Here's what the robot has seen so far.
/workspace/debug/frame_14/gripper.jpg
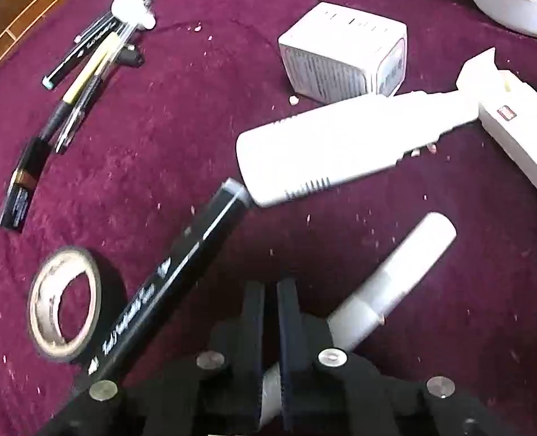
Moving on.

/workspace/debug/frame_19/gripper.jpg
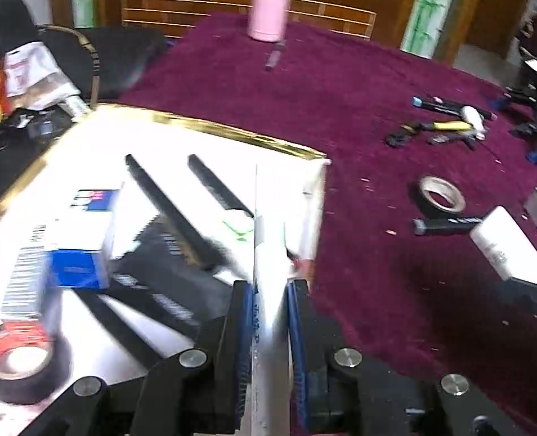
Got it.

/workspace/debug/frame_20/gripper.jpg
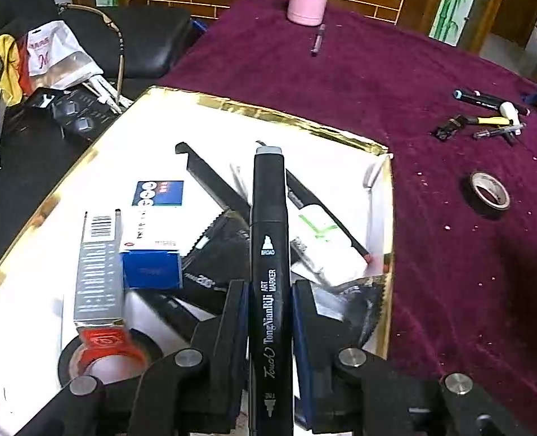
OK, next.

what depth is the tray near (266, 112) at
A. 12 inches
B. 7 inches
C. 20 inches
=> A. 12 inches
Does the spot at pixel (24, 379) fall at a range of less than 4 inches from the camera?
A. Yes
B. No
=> B. No
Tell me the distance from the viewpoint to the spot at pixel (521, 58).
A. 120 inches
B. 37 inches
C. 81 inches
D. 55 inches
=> A. 120 inches
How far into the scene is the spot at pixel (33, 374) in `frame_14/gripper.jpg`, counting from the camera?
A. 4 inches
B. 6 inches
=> B. 6 inches
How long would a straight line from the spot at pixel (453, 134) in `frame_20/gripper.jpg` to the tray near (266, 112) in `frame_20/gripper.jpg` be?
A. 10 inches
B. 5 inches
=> A. 10 inches
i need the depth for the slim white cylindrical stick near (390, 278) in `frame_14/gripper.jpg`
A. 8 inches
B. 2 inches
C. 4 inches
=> C. 4 inches
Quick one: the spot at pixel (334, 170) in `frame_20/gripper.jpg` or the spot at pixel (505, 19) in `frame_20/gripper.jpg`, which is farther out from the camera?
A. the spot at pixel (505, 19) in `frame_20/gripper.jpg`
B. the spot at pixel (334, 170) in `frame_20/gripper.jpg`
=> A. the spot at pixel (505, 19) in `frame_20/gripper.jpg`
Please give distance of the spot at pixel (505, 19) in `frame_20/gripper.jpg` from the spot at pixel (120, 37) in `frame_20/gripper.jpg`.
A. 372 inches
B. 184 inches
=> B. 184 inches
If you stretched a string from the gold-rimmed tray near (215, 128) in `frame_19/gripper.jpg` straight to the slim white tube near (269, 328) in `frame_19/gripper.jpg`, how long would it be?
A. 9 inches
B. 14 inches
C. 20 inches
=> A. 9 inches
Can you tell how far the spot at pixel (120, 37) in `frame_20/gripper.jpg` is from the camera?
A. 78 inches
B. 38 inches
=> B. 38 inches
